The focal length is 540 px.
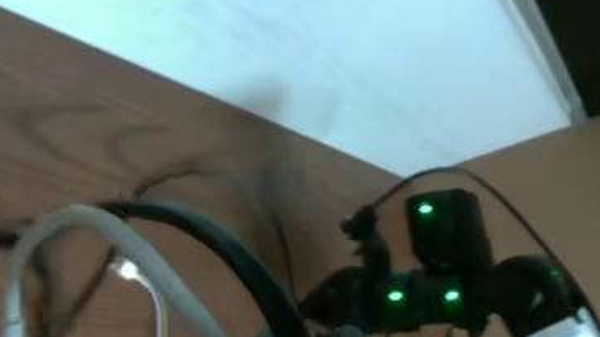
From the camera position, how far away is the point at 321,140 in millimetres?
905

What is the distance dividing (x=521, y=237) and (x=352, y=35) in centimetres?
64.6

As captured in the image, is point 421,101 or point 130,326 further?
point 421,101

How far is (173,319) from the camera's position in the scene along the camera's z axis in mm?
527

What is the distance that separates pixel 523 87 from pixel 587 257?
14.65 inches

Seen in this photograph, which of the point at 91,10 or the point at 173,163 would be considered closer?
the point at 91,10

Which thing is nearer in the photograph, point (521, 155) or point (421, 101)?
point (421, 101)

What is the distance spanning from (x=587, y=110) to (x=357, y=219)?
2.206 ft

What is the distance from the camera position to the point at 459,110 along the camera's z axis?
87.5 cm

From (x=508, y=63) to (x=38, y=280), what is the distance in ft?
2.082

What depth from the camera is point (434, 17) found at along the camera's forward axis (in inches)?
23.62

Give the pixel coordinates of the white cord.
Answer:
(84,216)

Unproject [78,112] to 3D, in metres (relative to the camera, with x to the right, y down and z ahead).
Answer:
(-0.210, -0.053, 0.510)

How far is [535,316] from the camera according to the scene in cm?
44.2

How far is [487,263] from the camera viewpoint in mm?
489

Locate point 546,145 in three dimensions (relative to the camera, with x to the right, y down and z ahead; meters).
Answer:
(0.491, -0.046, 1.050)

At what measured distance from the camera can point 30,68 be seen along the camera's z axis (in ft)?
1.577

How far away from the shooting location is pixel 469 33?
2.127ft
